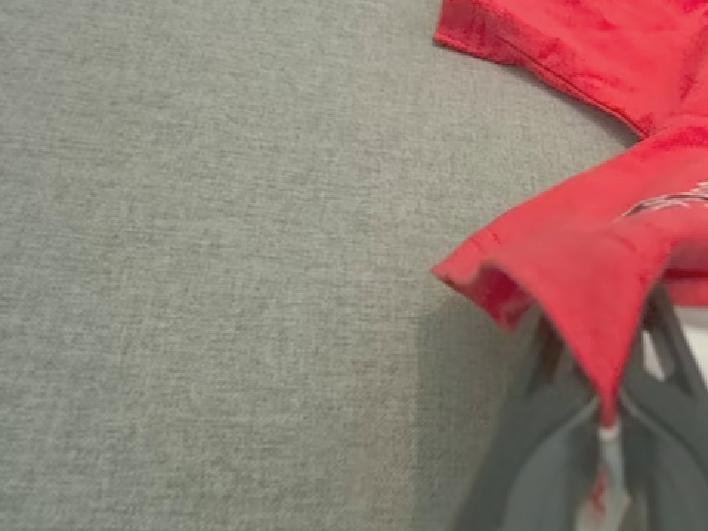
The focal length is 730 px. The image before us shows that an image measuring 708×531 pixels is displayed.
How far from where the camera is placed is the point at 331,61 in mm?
271

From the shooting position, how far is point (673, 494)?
0.064m

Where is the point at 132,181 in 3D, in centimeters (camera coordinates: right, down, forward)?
(-5.8, -2.4, 22.5)

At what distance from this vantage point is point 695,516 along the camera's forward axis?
61mm

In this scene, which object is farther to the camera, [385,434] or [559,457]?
[385,434]

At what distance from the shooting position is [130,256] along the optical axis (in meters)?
0.210

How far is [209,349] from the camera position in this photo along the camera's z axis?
0.634ft

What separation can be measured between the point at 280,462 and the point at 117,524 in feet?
0.108

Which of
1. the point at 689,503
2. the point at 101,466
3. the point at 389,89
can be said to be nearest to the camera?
the point at 689,503

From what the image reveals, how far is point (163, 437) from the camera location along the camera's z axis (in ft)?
0.590

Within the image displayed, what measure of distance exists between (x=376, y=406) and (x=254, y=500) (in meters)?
0.034

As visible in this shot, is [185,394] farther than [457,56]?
No

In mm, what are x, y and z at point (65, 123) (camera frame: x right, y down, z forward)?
(-79, -41, 239)

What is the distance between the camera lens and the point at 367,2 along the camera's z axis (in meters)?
0.305

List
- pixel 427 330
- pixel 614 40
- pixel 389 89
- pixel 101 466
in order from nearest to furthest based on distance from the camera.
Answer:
1. pixel 101 466
2. pixel 427 330
3. pixel 389 89
4. pixel 614 40

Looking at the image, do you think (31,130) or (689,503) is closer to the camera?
(689,503)

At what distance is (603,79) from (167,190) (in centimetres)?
16.3

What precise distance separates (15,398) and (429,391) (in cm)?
9.0

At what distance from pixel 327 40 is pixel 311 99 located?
0.121ft

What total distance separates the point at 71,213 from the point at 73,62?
0.065 m

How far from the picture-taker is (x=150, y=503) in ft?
0.562

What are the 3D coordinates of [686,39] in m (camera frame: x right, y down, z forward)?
(0.144, -0.102, 0.293)

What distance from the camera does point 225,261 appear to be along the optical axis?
0.210 metres
